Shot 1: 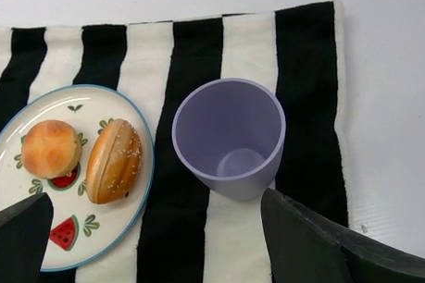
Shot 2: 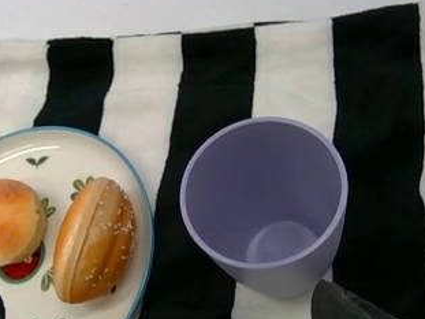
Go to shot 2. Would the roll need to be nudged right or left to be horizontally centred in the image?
right

